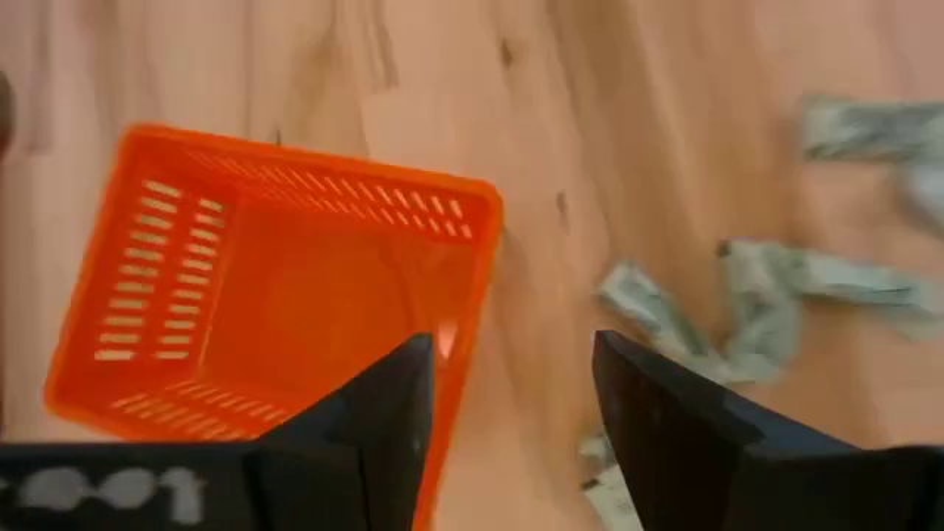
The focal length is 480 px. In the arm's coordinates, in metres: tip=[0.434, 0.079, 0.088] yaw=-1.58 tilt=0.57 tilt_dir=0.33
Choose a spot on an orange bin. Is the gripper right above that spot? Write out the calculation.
Orange bin: at (276, 257)
Going straight down, the gripper lands at: (547, 356)
Gap right in the picture ≈ -0.126 m
Gap up in the picture ≈ 0.047 m
Picture right, in the arm's axes = (cos(yaw), sin(yaw)) = (cos(-1.58), sin(-1.58)) = (-0.009, -1.000)
Picture up, in the arm's axes = (-sin(yaw), cos(yaw)) = (1.000, -0.009)
Move = gap right × picture right + gap up × picture up = -0.126 × (-0.009, -1.000) + 0.047 × (1.000, -0.009) = (0.048, 0.126) m
Goal = tip + move = (0.434, 0.079) + (0.048, 0.126) = (0.482, 0.205) m
Distance to move = √(0.048² + 0.126²) = 0.135 m
Lined up (within 0.02 m)? 0.135 ≥ 0.02, so no
